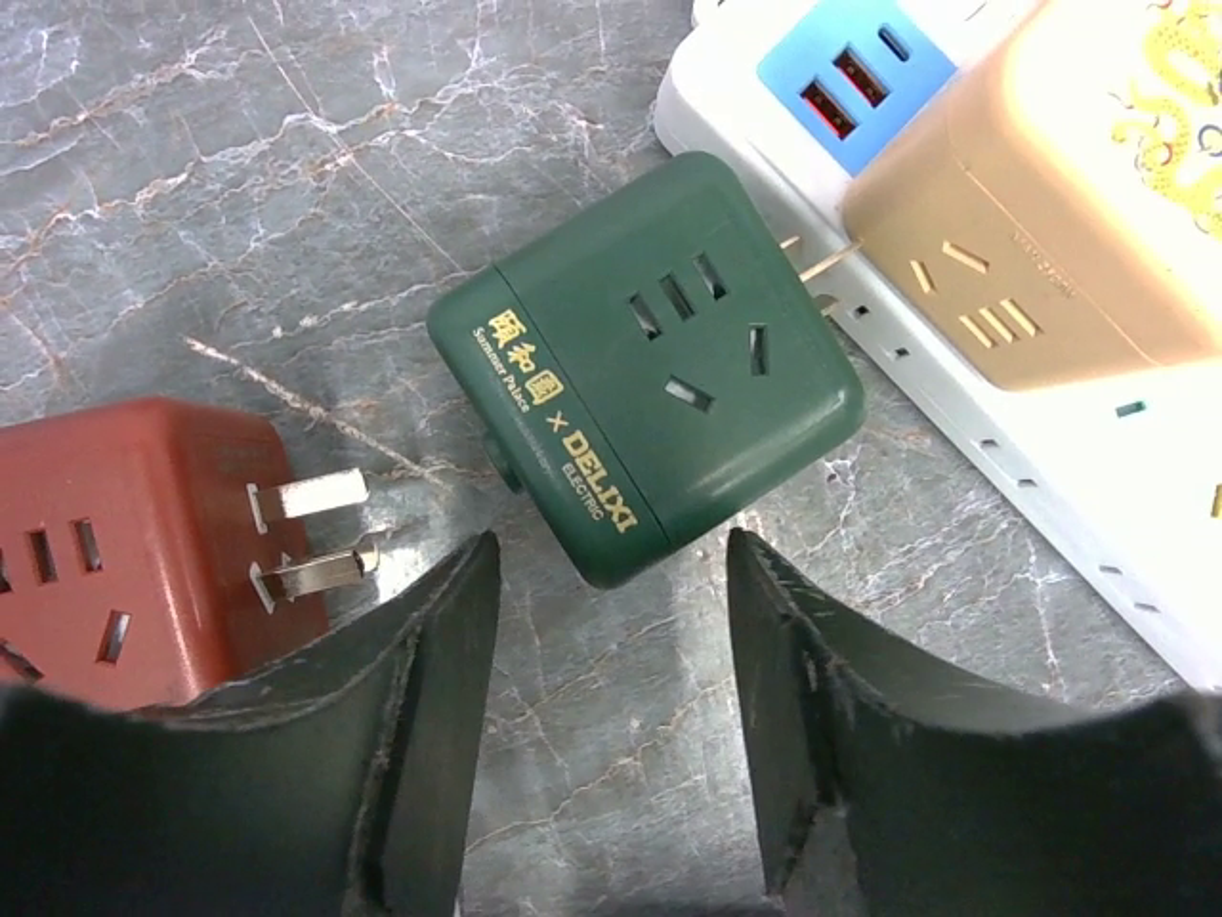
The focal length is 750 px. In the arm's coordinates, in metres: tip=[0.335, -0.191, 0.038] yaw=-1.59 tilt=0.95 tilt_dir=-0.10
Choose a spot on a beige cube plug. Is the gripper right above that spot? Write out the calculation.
Beige cube plug: pixel (1041, 211)
Where the gripper would land: (613, 555)
Offset right in the picture ≈ 0.056 m
Offset up in the picture ≈ 0.051 m
Picture right, in the arm's axes = (cos(yaw), sin(yaw)) = (cos(-1.59), sin(-1.59)) = (-0.019, -1.000)
Picture up, in the arm's axes = (-sin(yaw), cos(yaw)) = (1.000, -0.019)
Move = offset right × picture right + offset up × picture up = 0.056 × (-0.019, -1.000) + 0.051 × (1.000, -0.019) = (0.050, -0.057) m
Goal = tip + move = (0.335, -0.191) + (0.050, -0.057) = (0.385, -0.248) m
Length of the move = √(0.050² + (-0.057)²) = 0.076 m
Lined up (within 0.02 m)? 0.076 ≥ 0.02, so no
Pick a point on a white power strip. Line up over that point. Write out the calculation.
White power strip: pixel (1110, 463)
Where the gripper would land: (613, 555)
Offset right in the picture ≈ 0.106 m
Offset up in the picture ≈ 0.018 m
Picture right, in the arm's axes = (cos(yaw), sin(yaw)) = (cos(-1.59), sin(-1.59)) = (-0.019, -1.000)
Picture up, in the arm's axes = (-sin(yaw), cos(yaw)) = (1.000, -0.019)
Move = offset right × picture right + offset up × picture up = 0.106 × (-0.019, -1.000) + 0.018 × (1.000, -0.019) = (0.016, -0.106) m
Goal = tip + move = (0.335, -0.191) + (0.016, -0.106) = (0.351, -0.297) m
Length of the move = √(0.016² + (-0.106)²) = 0.107 m
Lined up to begin with (within 0.02 m)? 0.107 ≥ 0.02, so no
